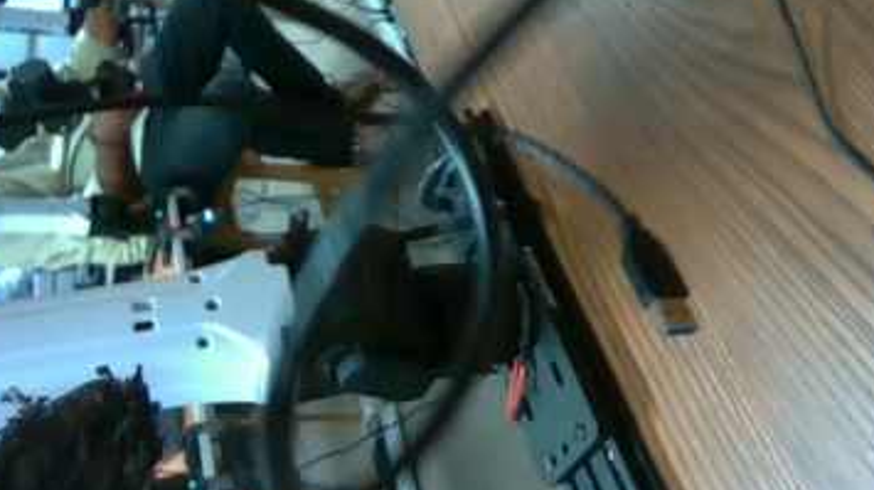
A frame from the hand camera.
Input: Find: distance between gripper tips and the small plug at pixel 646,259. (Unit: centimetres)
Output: 33.8 cm
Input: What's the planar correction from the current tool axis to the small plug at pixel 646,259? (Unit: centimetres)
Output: 5.0 cm to the right; 16.8 cm down
